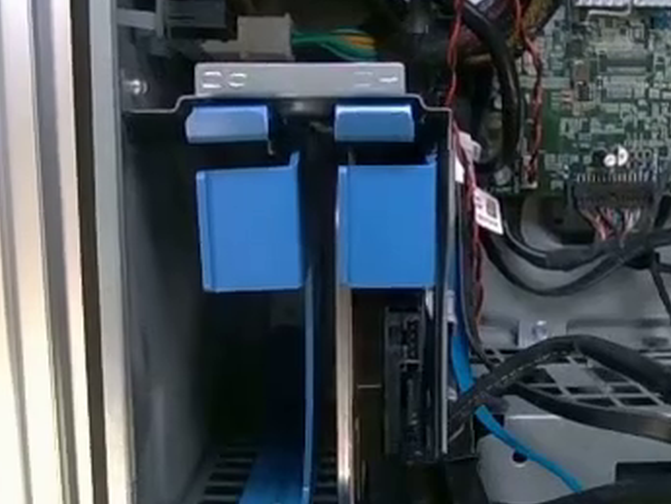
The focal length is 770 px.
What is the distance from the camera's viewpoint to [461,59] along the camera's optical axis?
0.24 m

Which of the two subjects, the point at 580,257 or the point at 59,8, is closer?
the point at 580,257

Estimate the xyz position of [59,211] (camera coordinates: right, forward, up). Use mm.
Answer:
(-115, 323, 17)

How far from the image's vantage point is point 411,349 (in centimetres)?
17.1

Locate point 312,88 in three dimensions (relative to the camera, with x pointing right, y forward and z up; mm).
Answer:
(-5, 161, 34)

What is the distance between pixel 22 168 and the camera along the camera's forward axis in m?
0.32

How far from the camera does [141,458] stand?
17.1 centimetres

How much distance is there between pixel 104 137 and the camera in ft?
0.50

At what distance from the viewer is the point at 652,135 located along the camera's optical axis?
0.29m

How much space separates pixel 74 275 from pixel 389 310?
0.20m

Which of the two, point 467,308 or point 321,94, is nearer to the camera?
point 321,94

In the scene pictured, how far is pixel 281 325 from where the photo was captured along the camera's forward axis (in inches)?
12.55

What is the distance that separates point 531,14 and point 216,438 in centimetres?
17.2

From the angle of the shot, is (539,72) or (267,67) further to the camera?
(539,72)

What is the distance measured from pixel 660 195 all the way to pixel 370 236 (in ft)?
0.58

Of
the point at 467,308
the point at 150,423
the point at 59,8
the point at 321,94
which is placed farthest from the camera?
the point at 59,8

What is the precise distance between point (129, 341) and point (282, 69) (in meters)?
0.07

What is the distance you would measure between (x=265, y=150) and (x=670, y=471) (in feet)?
0.51

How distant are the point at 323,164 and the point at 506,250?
15.1cm

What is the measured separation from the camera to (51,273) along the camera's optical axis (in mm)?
326

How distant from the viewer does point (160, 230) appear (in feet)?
0.61

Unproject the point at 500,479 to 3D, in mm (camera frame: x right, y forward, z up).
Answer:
(48, 222, -66)

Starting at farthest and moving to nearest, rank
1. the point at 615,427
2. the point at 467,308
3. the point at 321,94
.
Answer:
the point at 467,308, the point at 615,427, the point at 321,94
